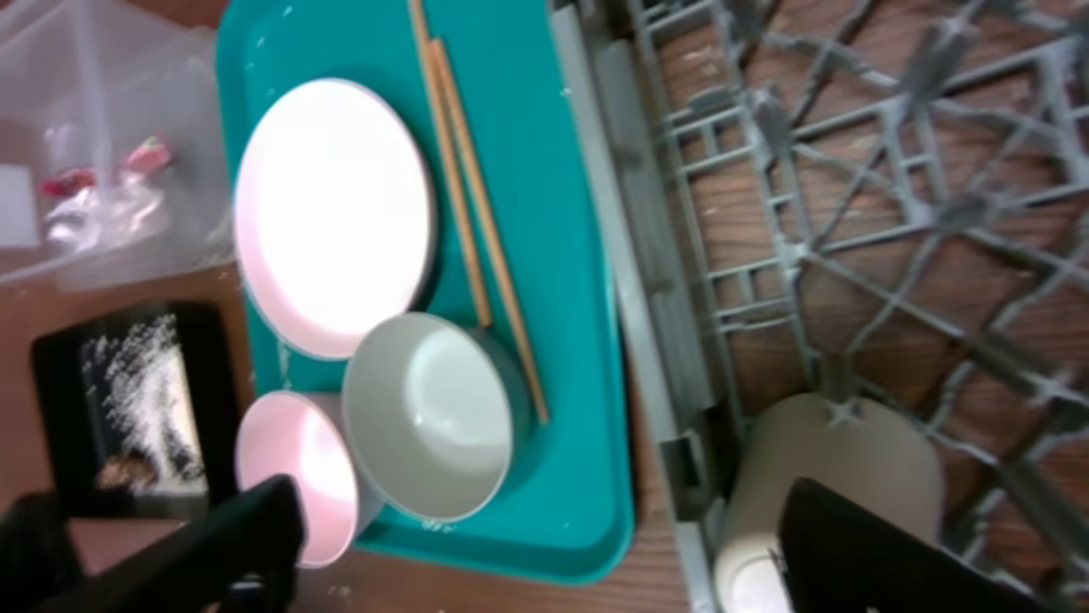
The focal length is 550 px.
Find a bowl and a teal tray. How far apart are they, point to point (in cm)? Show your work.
Bowl: at (436, 399), depth ≈ 36.1 cm
Teal tray: at (550, 535), depth ≈ 33.6 cm
Gap across the image ≈ 10.8 cm
Depth gap = 36.1 − 33.6 = 2.5 cm
Distance = √(gap across the image² + depth gap²) = √(10.8² + 2.5²) = 11.1 cm
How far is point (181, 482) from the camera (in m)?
0.52
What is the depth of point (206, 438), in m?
0.44
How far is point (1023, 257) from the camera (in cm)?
21.0
